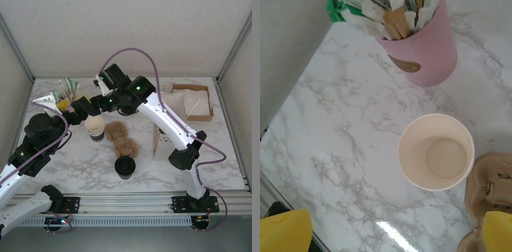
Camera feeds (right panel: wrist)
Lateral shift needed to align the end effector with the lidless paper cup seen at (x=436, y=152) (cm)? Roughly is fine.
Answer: Should be 7cm right.
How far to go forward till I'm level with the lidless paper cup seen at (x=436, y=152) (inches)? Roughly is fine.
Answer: 10in more.
